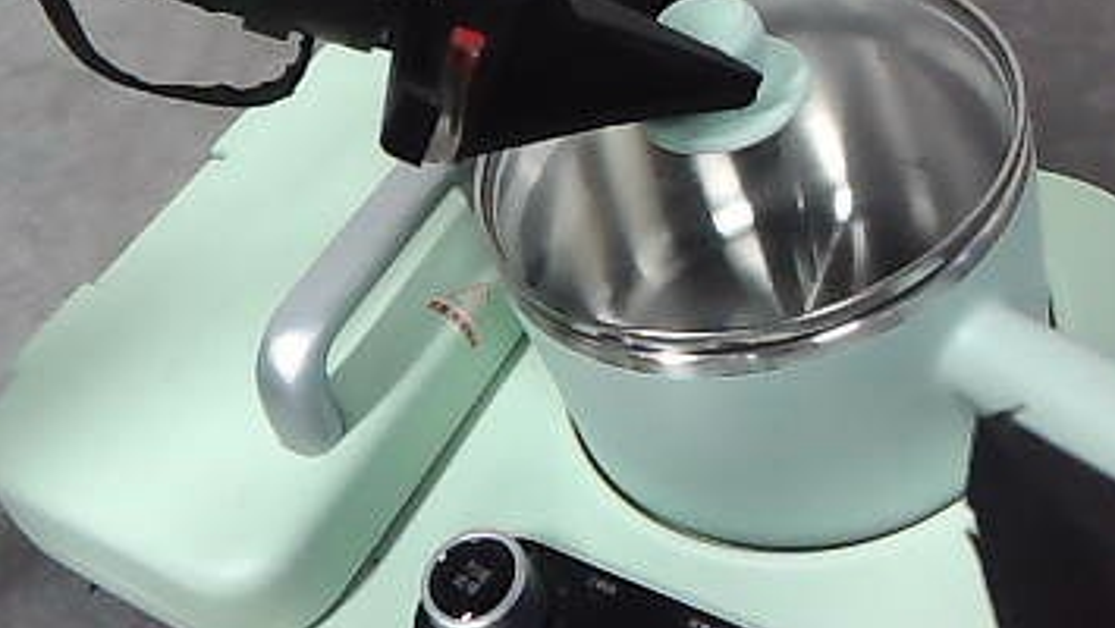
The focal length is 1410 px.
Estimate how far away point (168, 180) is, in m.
0.744
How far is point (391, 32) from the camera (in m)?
0.350
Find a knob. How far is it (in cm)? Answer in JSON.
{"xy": [485, 595], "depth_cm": 40.3}
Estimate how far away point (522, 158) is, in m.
0.434
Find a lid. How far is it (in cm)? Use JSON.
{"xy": [623, 281], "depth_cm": 39.6}
